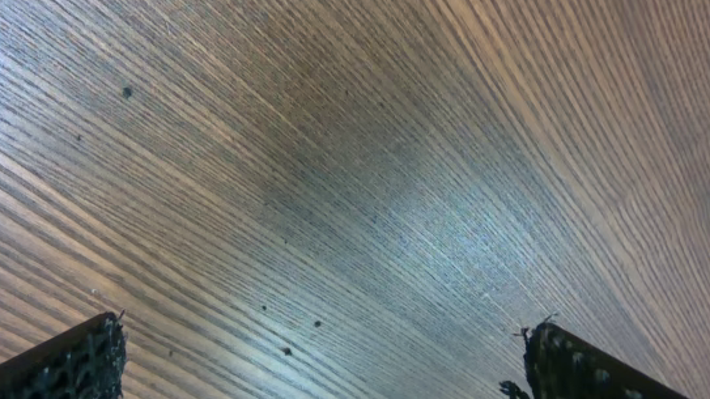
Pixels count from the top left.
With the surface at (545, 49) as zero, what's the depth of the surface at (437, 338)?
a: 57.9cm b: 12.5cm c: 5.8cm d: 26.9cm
c

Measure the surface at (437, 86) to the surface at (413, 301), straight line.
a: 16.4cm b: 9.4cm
b

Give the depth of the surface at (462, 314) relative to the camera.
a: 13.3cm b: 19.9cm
b

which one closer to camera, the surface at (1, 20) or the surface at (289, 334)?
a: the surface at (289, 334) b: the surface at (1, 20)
b

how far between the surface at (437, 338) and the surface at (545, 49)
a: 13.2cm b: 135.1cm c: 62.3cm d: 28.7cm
a

